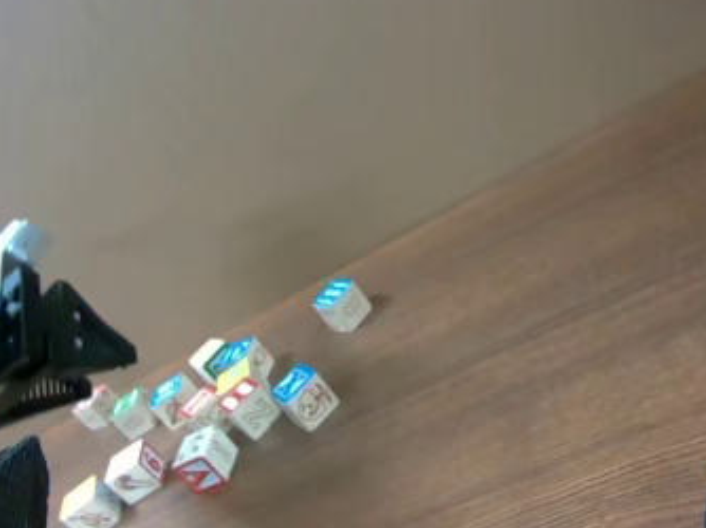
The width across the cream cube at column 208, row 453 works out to 1.5 inches.
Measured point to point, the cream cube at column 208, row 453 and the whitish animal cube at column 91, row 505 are 4.5 inches apart.
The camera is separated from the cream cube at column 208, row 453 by 18.4 inches.
